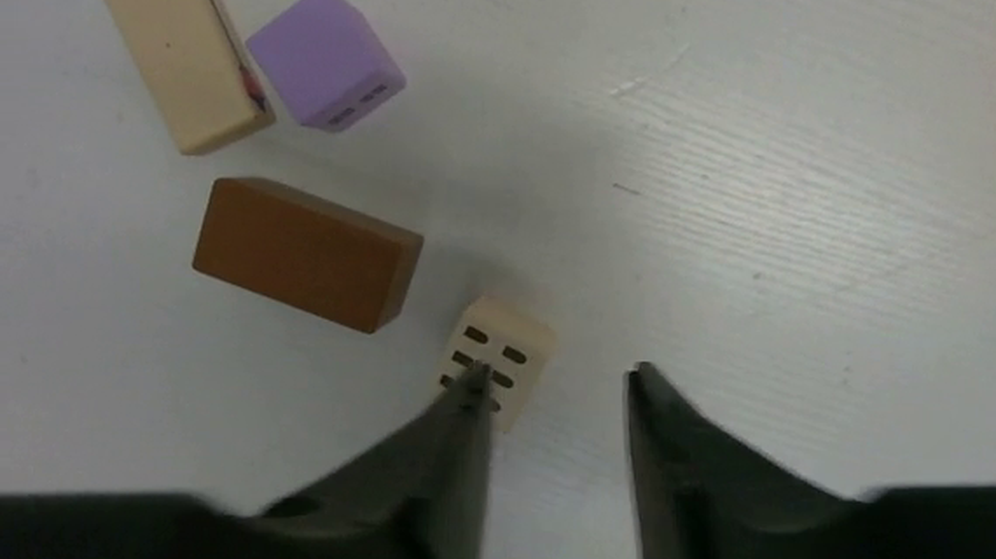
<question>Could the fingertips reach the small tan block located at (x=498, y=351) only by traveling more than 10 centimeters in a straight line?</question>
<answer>no</answer>
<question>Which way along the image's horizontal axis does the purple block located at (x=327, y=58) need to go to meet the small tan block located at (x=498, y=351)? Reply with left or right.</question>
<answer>right</answer>
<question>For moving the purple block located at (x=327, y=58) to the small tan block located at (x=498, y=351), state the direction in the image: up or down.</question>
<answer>down</answer>
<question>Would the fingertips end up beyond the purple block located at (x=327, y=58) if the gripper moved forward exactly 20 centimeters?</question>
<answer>yes</answer>
